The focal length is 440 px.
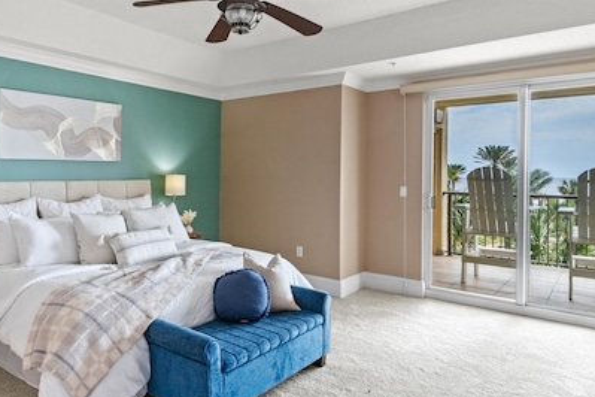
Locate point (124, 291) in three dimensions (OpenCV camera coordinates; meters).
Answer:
(-1.04, 0.56, 2.59)

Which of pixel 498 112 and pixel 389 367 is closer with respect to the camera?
pixel 389 367

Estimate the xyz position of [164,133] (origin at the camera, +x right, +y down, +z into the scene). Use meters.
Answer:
(-1.61, -0.78, 5.16)

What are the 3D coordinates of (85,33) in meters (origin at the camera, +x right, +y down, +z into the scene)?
(-1.95, -1.51, 3.80)

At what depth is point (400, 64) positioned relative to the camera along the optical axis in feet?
15.1

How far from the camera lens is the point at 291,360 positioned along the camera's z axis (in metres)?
2.90

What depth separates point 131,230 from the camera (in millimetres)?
3783

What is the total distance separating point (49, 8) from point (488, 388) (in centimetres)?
432

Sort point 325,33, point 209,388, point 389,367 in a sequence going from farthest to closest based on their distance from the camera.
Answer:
point 325,33
point 389,367
point 209,388

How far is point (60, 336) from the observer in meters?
2.26

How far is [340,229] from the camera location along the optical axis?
16.6ft

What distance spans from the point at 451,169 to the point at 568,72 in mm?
1433

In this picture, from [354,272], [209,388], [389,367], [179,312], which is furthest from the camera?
[354,272]

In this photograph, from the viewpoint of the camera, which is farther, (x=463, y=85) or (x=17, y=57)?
(x=463, y=85)

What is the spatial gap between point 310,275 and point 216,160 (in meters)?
1.98

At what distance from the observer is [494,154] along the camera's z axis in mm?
4916

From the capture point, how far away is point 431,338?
3.99 meters

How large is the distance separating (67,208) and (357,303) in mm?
3070

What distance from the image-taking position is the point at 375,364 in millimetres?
3388

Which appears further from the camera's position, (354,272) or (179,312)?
(354,272)

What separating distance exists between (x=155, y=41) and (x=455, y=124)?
3379 mm

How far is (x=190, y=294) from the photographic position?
280 cm

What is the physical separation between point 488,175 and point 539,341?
168 cm
